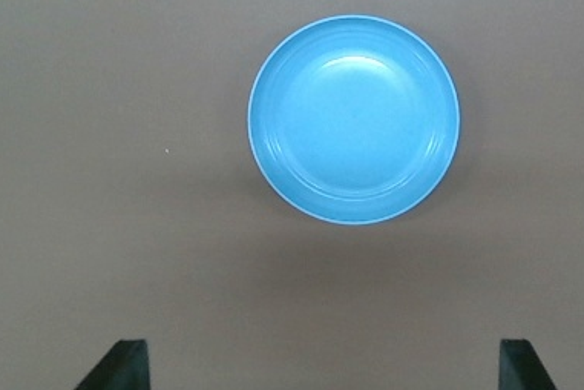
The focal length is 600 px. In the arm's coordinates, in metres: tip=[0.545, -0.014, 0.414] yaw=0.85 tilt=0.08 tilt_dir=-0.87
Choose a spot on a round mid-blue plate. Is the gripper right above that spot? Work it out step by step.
Round mid-blue plate: pixel (353, 122)
Spot straight below the gripper: (358, 119)
Offset right in the image ≈ -0.005 m
Offset up in the image ≈ -0.003 m
Image right, in the arm's axes = (cos(yaw), sin(yaw)) = (cos(0.85), sin(0.85)) = (0.660, 0.751)
Image up, in the arm's axes = (-sin(yaw), cos(yaw)) = (-0.751, 0.660)
Move = offset right × image right + offset up × image up = -0.005 × (0.660, 0.751) + (-0.003) × (-0.751, 0.660) = (-0.001, -0.006) m
Target = tip + move = (0.545, -0.014) + (-0.001, -0.006) = (0.544, -0.020) m
Length of the move = √((-0.001)² + (-0.006)²) = 0.006 m
Lined up (within 0.02 m)? 0.006 < 0.02, so yes
